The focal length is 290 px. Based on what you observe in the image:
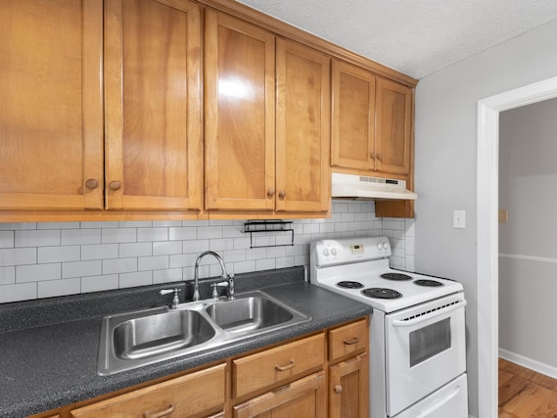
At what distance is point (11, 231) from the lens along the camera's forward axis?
126 centimetres

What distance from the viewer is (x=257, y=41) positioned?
4.82 feet

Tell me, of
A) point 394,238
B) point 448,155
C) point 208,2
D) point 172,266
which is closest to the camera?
point 208,2

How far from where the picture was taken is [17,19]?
1.01 meters

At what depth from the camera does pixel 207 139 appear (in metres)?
1.33

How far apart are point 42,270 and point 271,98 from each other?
1337 millimetres

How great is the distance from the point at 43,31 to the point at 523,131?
3460 mm

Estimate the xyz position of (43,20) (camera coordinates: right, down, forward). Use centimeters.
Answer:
(-83, -67, 105)

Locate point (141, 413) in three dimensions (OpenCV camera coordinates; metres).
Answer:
(-0.44, 0.66, 0.94)

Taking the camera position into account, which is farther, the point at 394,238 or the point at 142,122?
the point at 394,238

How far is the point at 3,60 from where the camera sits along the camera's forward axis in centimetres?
99

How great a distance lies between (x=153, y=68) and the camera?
1220mm

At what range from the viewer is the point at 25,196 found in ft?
3.33

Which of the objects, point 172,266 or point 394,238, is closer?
point 172,266

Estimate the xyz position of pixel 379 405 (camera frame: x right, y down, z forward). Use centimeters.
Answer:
(51, 99, 145)

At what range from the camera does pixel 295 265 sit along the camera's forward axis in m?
2.00

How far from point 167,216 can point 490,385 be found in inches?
85.1

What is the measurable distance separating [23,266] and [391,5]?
6.69 ft

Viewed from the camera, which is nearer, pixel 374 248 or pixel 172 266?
pixel 172 266

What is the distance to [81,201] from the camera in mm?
1093

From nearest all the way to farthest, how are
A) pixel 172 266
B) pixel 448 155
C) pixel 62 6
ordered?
pixel 62 6
pixel 172 266
pixel 448 155

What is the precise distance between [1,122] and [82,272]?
0.71 meters

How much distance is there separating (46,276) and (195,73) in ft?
3.69
